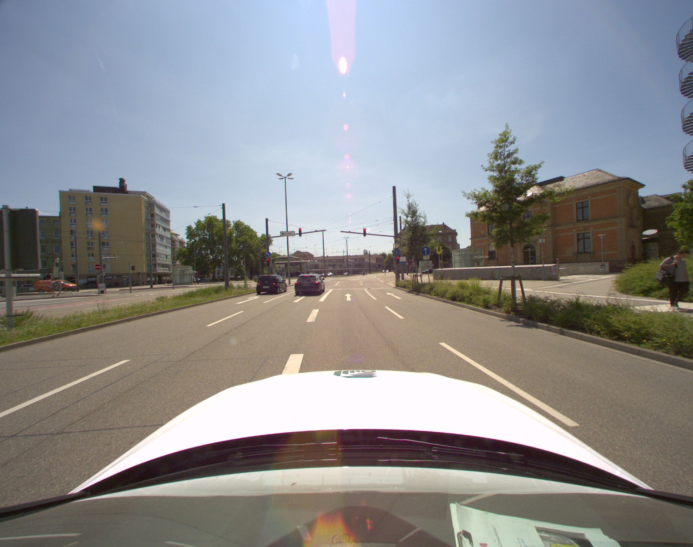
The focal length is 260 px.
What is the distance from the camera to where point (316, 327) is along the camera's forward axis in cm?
721

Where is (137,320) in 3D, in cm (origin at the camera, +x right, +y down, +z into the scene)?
(-727, 162, 881)

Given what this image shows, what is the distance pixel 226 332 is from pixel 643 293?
1518 cm

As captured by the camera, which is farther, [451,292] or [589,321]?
[451,292]

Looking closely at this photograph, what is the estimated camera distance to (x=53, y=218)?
60240 millimetres

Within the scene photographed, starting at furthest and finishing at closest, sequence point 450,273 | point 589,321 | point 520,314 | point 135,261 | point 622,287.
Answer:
1. point 135,261
2. point 450,273
3. point 622,287
4. point 520,314
5. point 589,321

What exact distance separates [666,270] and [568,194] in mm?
3736

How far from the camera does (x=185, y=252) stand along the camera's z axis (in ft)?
248

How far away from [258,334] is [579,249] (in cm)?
4309

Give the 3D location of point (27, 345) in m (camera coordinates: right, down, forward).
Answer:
(-7.11, 1.60, 5.71)

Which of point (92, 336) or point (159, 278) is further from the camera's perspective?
point (159, 278)

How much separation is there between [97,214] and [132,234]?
837 cm

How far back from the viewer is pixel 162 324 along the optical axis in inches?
314

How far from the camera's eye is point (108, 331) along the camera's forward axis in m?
7.18

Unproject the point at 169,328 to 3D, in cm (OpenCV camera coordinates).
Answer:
(-520, 159, 742)

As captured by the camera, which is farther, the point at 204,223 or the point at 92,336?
the point at 204,223

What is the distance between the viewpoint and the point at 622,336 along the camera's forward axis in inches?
209

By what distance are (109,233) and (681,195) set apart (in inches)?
3570

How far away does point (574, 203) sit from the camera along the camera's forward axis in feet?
113

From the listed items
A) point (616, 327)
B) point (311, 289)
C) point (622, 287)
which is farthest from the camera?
point (311, 289)

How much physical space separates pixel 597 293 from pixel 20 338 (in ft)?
64.6

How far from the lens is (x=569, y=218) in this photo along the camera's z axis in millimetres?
35087

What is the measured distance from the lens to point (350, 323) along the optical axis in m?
7.88
